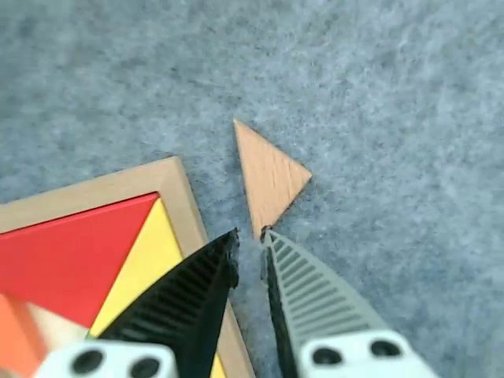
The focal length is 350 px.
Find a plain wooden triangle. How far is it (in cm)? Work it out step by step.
Position in the image: (271, 174)
Edges: (243, 179), (305, 168)
Span in pixels = sqrt((305 - 243)**2 + (179 - 168)**2) = 63 px
True span ~ 2.3 cm
Distance = focal length * true span / span in pixels = 350 * 2.3 / 63 = 12.8 cm
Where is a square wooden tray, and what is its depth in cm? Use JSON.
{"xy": [177, 196], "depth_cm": 13.3}
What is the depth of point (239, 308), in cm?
15.6
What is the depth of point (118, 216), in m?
0.134
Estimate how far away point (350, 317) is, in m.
0.084
